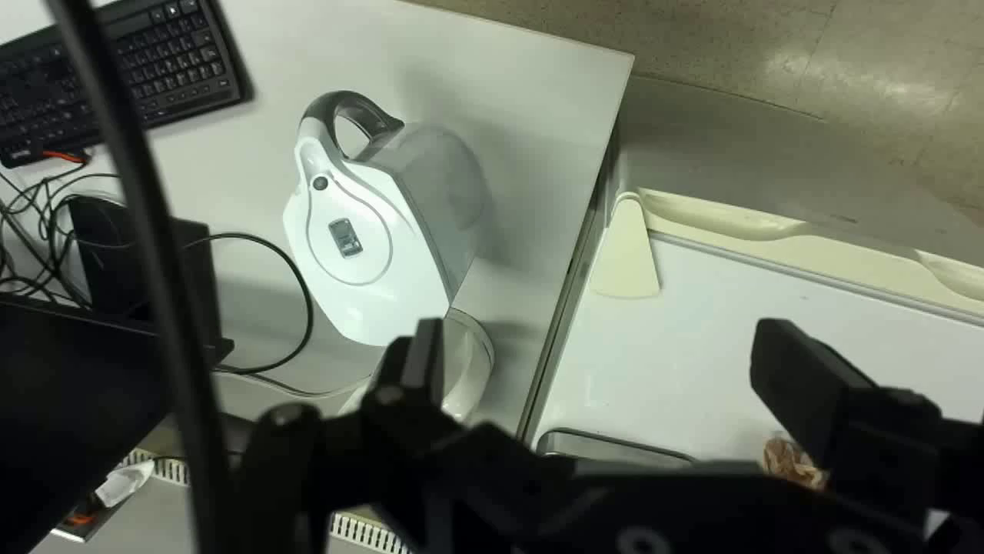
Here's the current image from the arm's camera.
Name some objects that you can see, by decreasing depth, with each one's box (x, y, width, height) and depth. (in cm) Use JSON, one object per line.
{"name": "black keyboard", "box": [0, 0, 246, 168], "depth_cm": 73.8}
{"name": "black computer monitor", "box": [0, 293, 171, 259], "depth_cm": 62.8}
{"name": "white mini fridge", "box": [524, 78, 460, 388], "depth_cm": 57.6}

